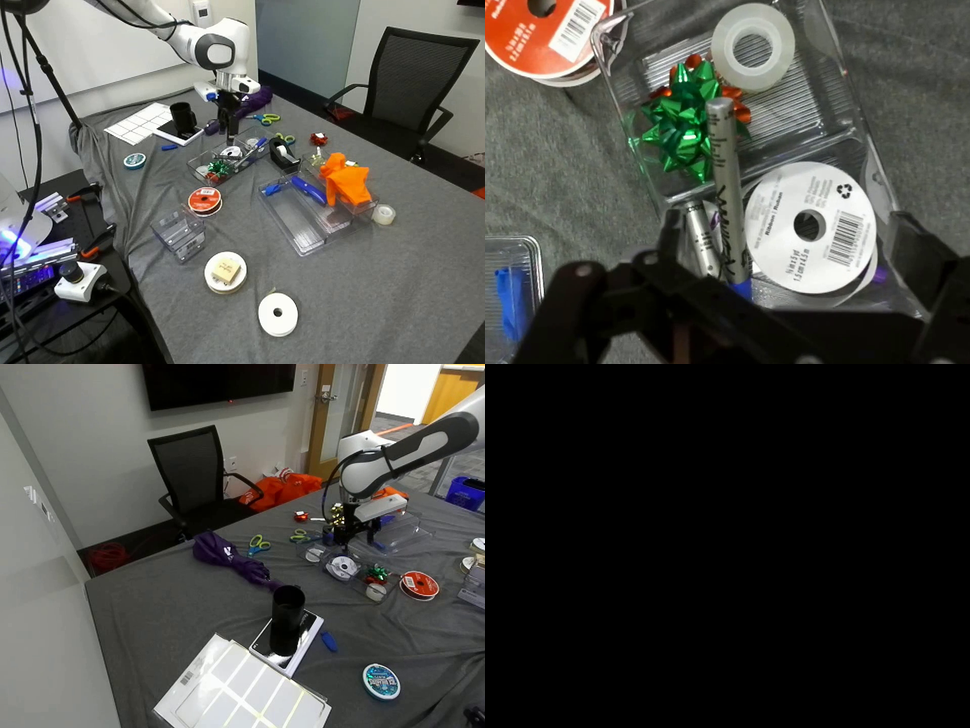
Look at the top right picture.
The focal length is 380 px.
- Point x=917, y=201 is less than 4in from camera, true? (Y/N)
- N
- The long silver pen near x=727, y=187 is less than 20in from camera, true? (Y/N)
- Y
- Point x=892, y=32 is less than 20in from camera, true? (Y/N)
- Y
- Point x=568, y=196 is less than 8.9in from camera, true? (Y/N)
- N
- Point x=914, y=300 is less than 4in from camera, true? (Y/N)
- N
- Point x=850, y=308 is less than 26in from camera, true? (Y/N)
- Y
